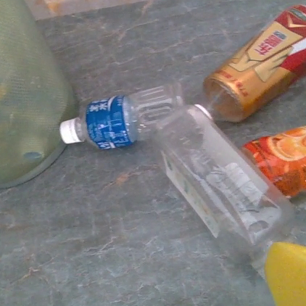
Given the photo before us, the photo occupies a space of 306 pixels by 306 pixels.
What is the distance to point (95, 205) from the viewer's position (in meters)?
0.34

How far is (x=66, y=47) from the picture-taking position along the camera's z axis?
0.49 meters

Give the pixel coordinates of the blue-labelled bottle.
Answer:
[107,121]

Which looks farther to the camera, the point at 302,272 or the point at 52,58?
the point at 52,58

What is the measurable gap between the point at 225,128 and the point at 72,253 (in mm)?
239

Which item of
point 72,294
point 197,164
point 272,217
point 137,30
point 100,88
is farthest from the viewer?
point 137,30

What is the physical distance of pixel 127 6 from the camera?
1.665ft

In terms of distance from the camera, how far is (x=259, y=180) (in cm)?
23.7

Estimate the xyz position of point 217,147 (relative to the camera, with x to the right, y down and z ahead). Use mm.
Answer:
(56, -5, 254)

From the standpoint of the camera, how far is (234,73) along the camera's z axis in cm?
31.4

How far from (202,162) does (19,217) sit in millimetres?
254

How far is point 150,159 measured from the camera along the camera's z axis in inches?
14.11

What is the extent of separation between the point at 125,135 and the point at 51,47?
287 mm

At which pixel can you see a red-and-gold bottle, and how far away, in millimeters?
[270, 57], 315 millimeters

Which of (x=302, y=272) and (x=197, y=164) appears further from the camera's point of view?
(x=197, y=164)

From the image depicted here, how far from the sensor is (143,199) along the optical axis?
337 mm

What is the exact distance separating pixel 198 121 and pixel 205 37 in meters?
0.22

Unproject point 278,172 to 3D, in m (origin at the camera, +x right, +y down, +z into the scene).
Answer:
(0.110, 0.018, 0.262)

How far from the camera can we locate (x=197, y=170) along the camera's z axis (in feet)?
0.81
